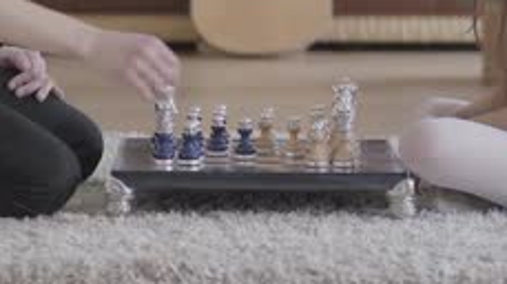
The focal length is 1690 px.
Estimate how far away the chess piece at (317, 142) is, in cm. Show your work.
Edges: (317, 109), (317, 169)
True size ≈ 8.4 cm
Size in the image = 169 - 109 = 60 px
Distance = focal length × true size / size in the image = 1690 × 8.4 / 60 = 236.6 cm
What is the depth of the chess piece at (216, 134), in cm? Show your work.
Edges: (219, 104), (217, 157)
True size ≈ 7.7 cm
Size in the image = √((219 - 217)² + (157 - 104)²) = 53 px
Distance = focal length × true size / size in the image = 1690 × 7.7 / 53 = 245.5 cm
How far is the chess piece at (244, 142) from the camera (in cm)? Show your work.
Edges: (244, 118), (246, 161)
True size ≈ 6.1 cm
Size in the image = √((246 - 244)² + (161 - 118)²) = 43 px
Distance = focal length × true size / size in the image = 1690 × 6.1 / 43 = 239.7 cm
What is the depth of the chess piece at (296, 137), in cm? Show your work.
Edges: (295, 118), (294, 161)
True size ≈ 6.1 cm
Size in the image = √((295 - 294)² + (161 - 118)²) = 43 px
Distance = focal length × true size / size in the image = 1690 × 6.1 / 43 = 239.7 cm
